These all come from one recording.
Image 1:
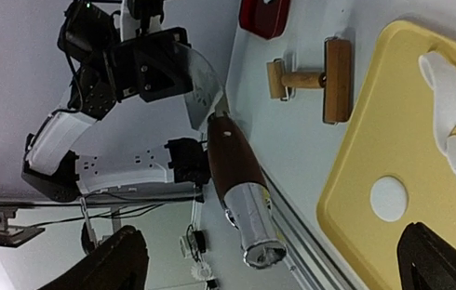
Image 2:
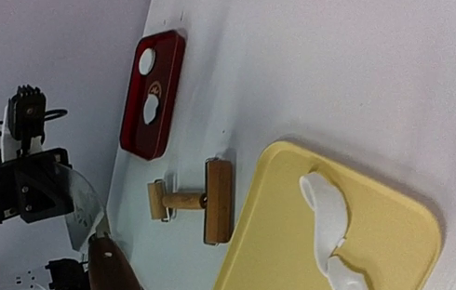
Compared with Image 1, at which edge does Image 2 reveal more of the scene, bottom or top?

Top.

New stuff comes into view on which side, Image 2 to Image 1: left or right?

Left.

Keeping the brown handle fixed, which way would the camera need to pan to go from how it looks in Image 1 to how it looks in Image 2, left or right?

Right.

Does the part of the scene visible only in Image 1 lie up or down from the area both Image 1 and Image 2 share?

Down.

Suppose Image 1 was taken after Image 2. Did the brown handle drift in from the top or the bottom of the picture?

The bottom.

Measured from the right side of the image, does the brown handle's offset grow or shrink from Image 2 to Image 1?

Shrink.

